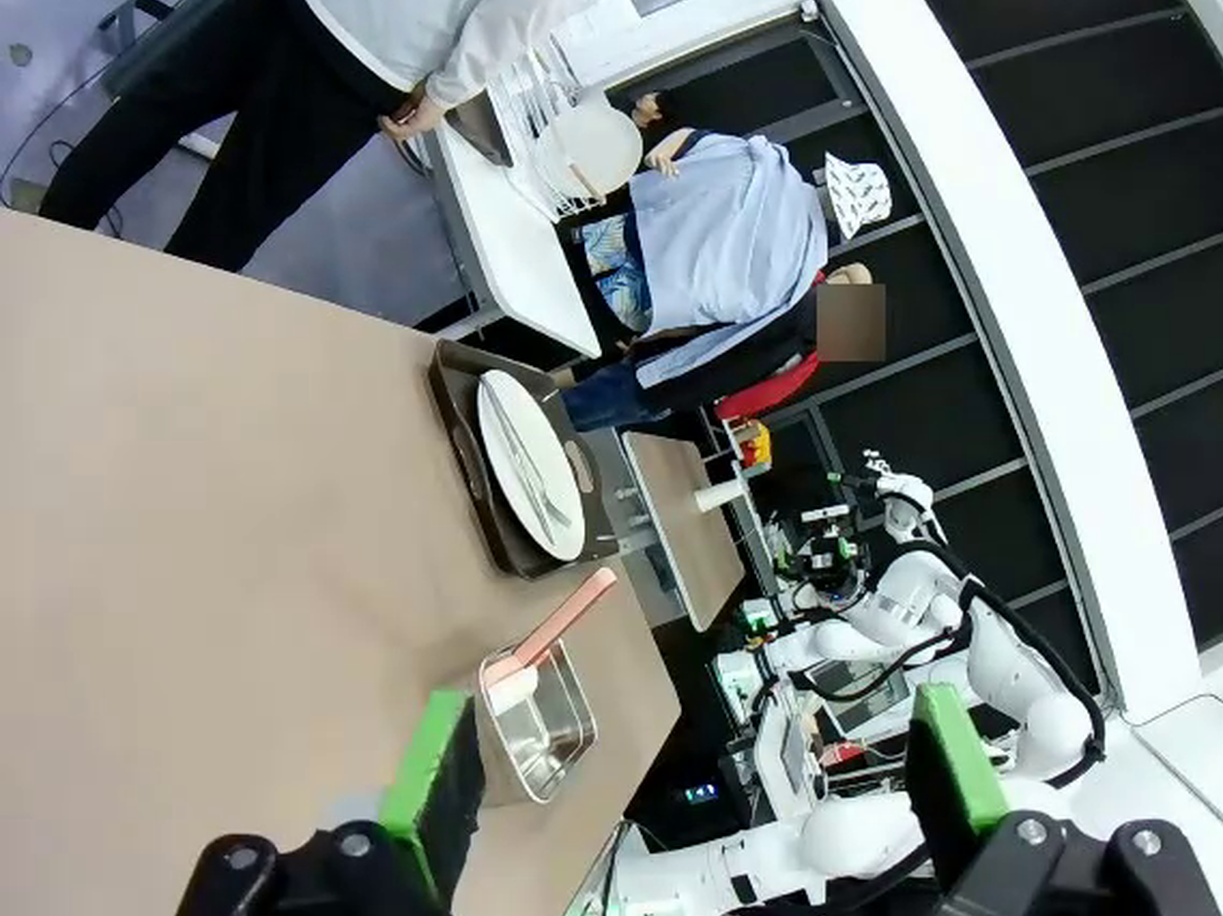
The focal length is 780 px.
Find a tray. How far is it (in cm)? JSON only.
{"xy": [456, 368], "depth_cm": 87.8}
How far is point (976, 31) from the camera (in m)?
3.840
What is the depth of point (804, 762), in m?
2.529
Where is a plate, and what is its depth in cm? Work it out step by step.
Pixel: (542, 444)
Edge pixels: (493, 372), (568, 560)
Span in pixels = √((568 - 493)² + (560 - 372)²) = 202 px
Physical span ≈ 25.0 cm
Distance from the camera = focal length × physical span / span in pixels = 780 × 25.0 / 202 = 96.5 cm
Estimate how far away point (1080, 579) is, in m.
4.040
